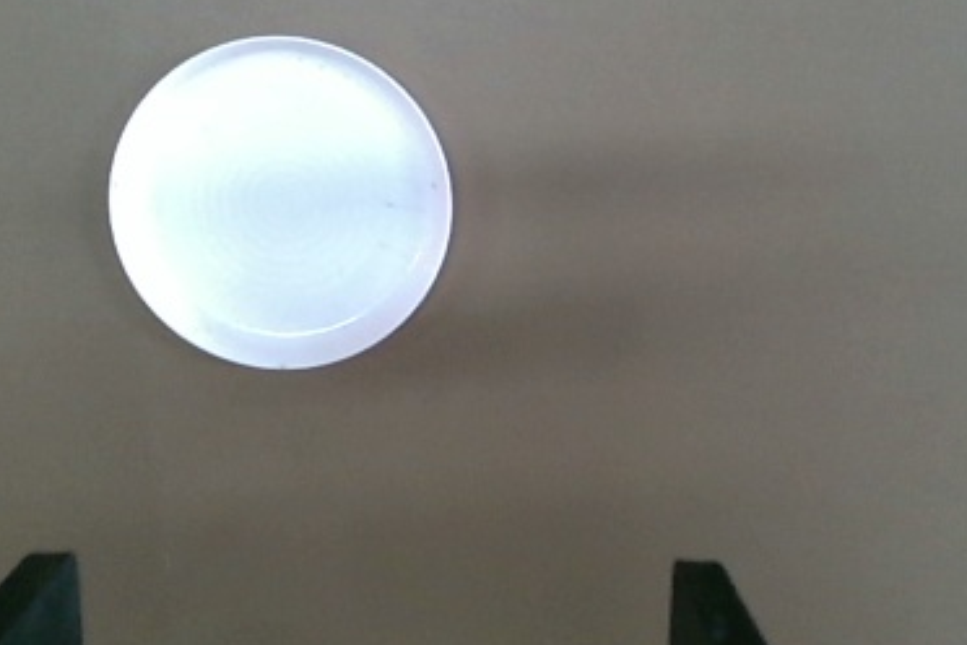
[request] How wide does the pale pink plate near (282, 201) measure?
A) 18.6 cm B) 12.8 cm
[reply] A
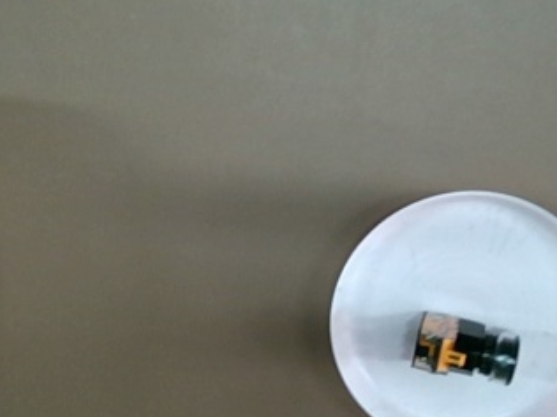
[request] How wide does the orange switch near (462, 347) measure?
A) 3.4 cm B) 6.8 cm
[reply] A
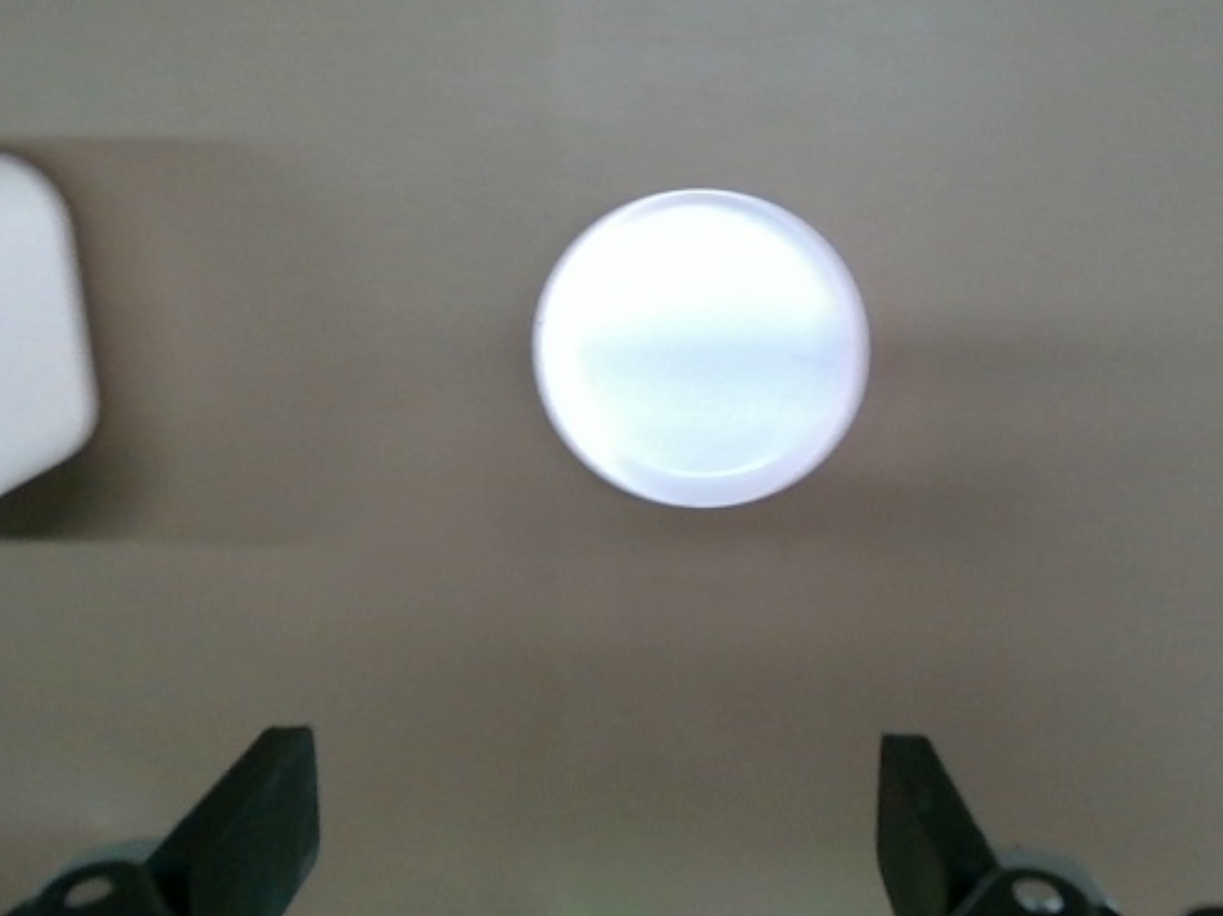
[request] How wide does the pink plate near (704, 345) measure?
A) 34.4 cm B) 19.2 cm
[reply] B
